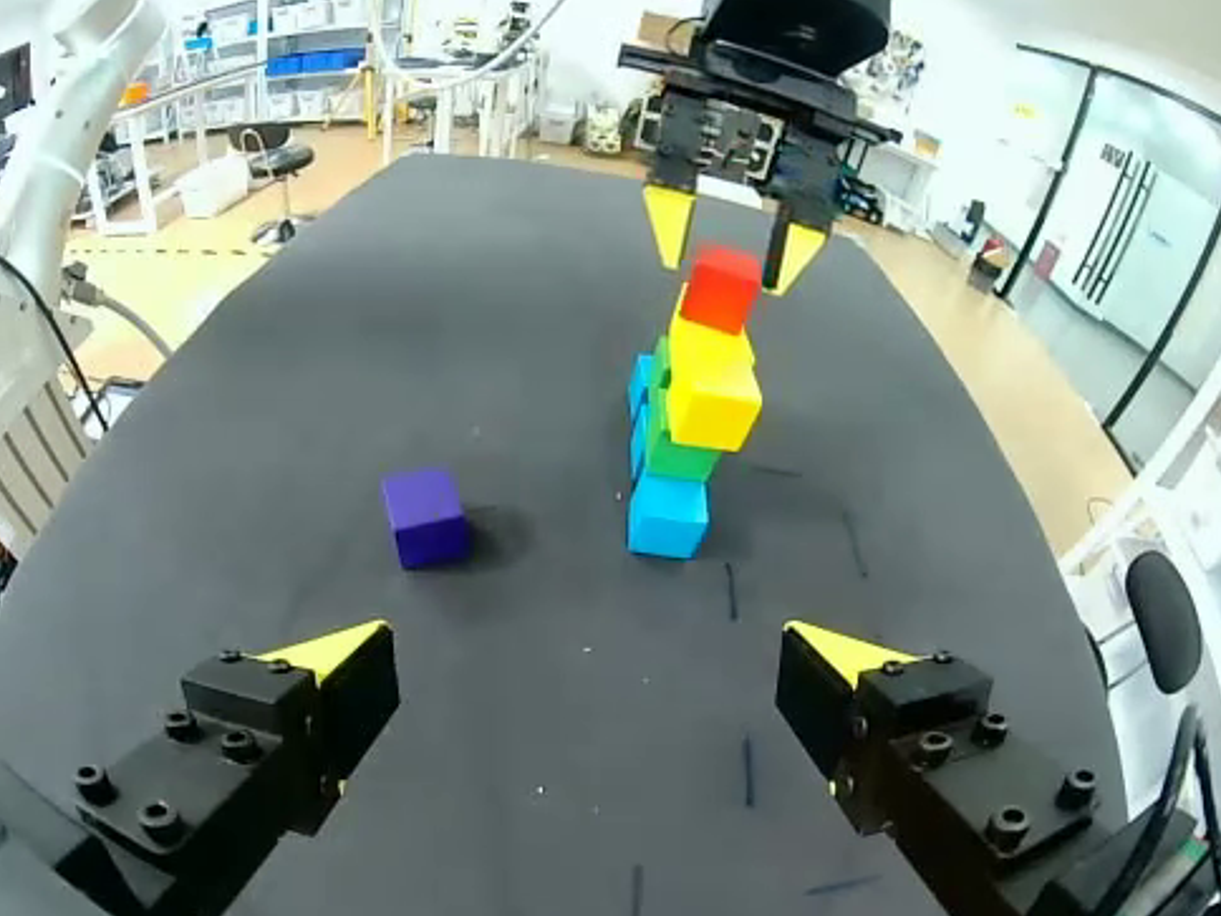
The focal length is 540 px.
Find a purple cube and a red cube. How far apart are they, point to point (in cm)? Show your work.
Purple cube: at (420, 498), depth: about 21.4 cm
Red cube: at (722, 291), depth: about 22.6 cm
Offset across the image: about 15.8 cm
Depth offset = 22.6 - 21.4 = 1.2 cm
Straight-line distance = sqrt(offset across the image^2 + depth offset^2) = sqrt(15.8^2 + 1.2^2) = 15.8 cm
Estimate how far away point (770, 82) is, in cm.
19.3
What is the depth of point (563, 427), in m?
0.304
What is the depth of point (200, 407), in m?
0.258
